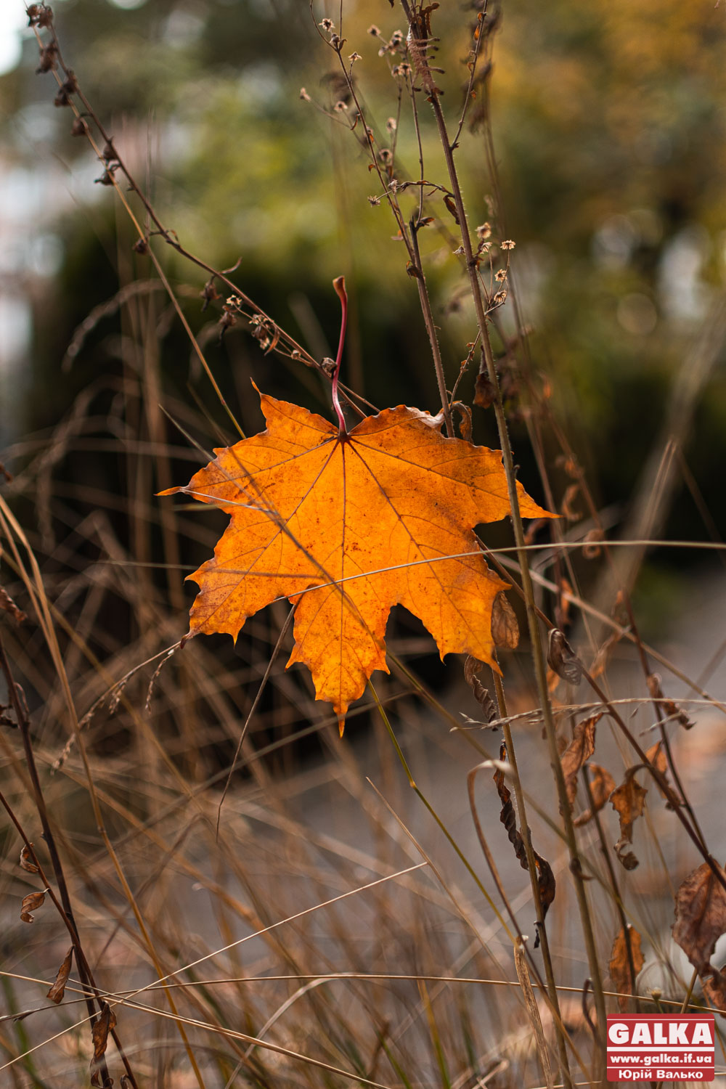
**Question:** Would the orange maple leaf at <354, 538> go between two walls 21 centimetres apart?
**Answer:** Yes

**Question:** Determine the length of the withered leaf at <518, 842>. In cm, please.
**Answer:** In real life, the withered leaf at <518, 842> is about 7.2 centimetres long.

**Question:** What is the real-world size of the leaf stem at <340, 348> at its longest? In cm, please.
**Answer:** End to end, the leaf stem at <340, 348> spans about 5.9 centimetres.

